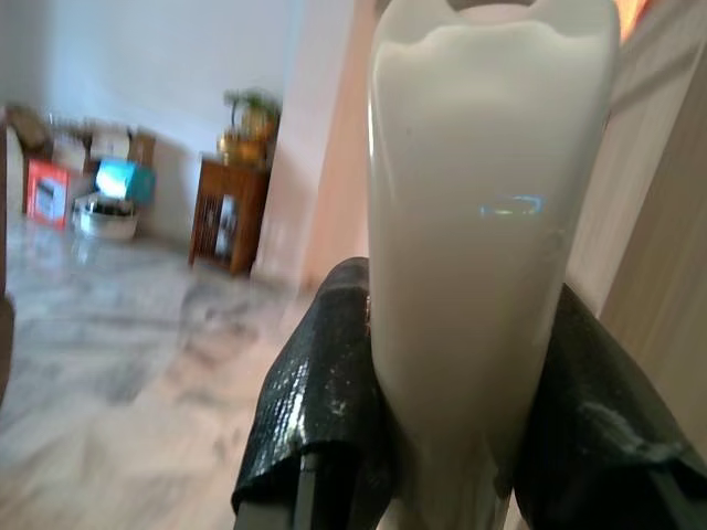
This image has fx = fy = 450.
The distance from the camera to pixel (57, 504) is 95 centimeters.
The segment joining pixel (447, 468) and pixel (523, 427) has a length of 1 centimeter.
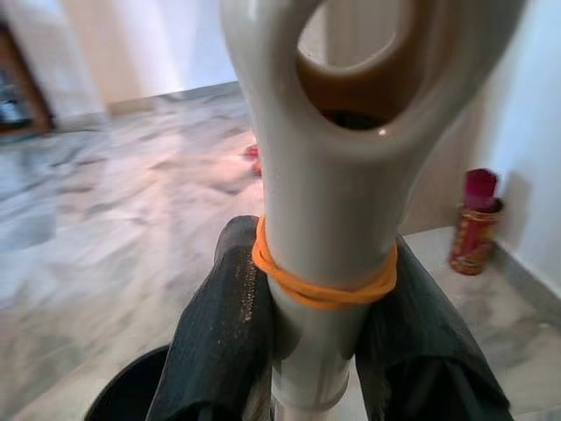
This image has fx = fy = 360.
The distance from the camera to pixel (430, 119) is 6 centimeters.
The segment joining pixel (505, 164) and pixel (415, 121) has a length of 103 centimeters.
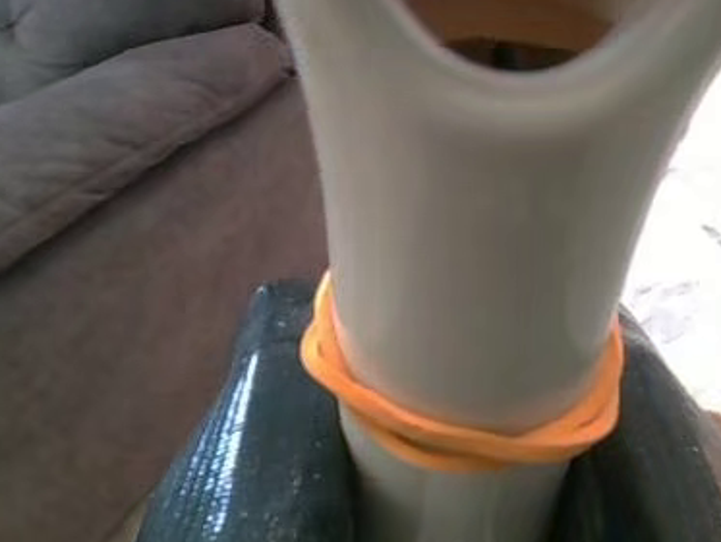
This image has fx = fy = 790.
The distance from the camera to pixel (184, 28) is 86 centimeters.
The segment joining pixel (184, 28) and the pale broom handle at pixel (478, 285) has a length of 85 centimeters.
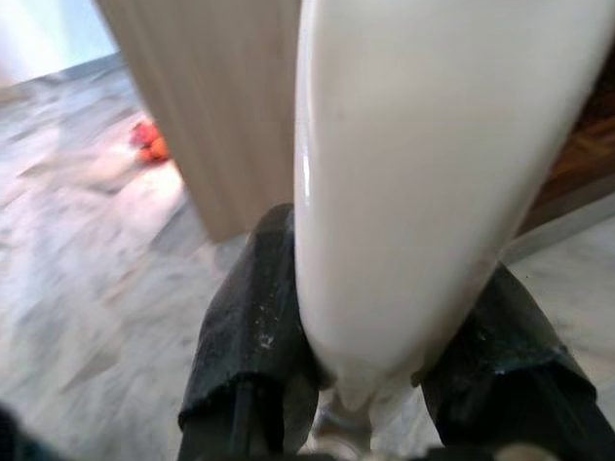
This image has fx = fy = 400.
The distance from the camera to pixel (151, 371) is 88 centimeters.
The segment joining pixel (523, 98) and the cream dustpan handle at pixel (415, 172) has a length of 2 centimeters.
